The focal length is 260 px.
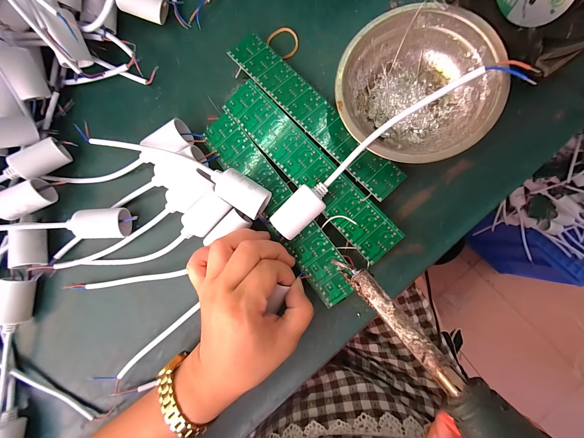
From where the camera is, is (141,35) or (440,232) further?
(141,35)

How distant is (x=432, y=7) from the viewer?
0.698 ft

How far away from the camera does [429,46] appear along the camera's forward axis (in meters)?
0.237

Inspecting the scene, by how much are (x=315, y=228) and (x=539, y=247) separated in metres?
0.722

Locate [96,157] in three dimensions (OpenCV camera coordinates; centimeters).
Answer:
(-21.3, -6.7, 28.7)

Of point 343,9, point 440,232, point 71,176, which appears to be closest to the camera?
point 440,232

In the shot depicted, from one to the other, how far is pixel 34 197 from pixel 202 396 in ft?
0.807

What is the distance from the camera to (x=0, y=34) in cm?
24.6

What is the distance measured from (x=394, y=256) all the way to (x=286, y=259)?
0.101 m

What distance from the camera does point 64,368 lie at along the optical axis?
27.7 centimetres

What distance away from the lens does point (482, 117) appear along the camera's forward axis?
0.681ft

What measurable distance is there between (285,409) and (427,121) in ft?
1.138

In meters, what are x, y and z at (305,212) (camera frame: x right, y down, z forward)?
(0.011, -0.005, 0.216)

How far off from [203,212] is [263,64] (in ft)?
0.505

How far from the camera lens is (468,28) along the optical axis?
0.212 meters

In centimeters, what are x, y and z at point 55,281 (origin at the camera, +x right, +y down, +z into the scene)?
(-25.3, 6.7, 28.2)

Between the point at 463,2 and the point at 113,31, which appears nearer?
the point at 463,2

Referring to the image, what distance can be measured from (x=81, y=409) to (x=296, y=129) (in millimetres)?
350

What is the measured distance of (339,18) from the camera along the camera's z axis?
265mm

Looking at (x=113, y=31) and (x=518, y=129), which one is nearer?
(x=518, y=129)

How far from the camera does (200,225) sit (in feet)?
0.811

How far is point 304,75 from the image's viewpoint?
0.863 feet

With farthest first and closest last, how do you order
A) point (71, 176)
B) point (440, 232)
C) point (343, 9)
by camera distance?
1. point (71, 176)
2. point (343, 9)
3. point (440, 232)
